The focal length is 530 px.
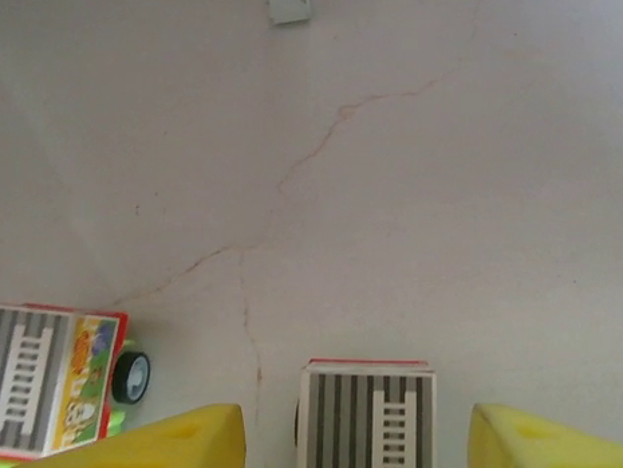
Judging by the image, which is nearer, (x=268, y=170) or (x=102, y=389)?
(x=102, y=389)

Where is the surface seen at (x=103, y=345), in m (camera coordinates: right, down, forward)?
(-0.046, 0.025, 0.121)

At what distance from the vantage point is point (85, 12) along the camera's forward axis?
16.8 centimetres

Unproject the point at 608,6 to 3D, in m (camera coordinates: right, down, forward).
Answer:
(0.087, -0.067, 0.147)

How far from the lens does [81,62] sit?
0.164 meters

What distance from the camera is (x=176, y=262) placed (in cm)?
14.7

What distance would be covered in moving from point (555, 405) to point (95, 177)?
13.9cm

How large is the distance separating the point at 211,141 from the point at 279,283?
0.046 meters

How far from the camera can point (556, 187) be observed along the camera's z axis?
0.138 m

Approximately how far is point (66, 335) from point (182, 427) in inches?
1.58

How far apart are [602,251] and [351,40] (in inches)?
3.61

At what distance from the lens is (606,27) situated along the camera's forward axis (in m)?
0.146

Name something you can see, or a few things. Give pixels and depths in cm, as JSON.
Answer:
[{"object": "matching striped car", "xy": [26, 384], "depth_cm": 10.6}]

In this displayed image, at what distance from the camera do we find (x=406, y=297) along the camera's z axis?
13.7 centimetres

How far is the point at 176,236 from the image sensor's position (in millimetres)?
148

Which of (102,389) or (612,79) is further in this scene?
(612,79)

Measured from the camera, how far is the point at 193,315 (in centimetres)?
14.3
